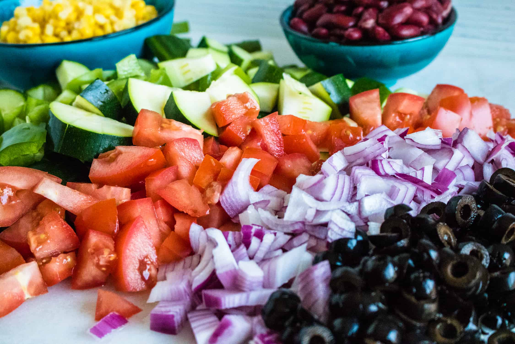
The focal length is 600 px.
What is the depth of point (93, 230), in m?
0.23
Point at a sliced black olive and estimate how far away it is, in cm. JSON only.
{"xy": [465, 275], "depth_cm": 19.6}
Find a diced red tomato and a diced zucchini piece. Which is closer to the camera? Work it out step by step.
Diced red tomato: pixel (126, 165), depth ≈ 25.2 cm
Diced zucchini piece: pixel (188, 69), depth ≈ 32.0 cm
Depths: 25.2 < 32.0
Closer to the camera: diced red tomato
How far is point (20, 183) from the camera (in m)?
0.24
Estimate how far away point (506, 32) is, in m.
0.46
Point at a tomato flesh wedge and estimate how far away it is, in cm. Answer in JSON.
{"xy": [135, 258], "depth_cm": 22.9}
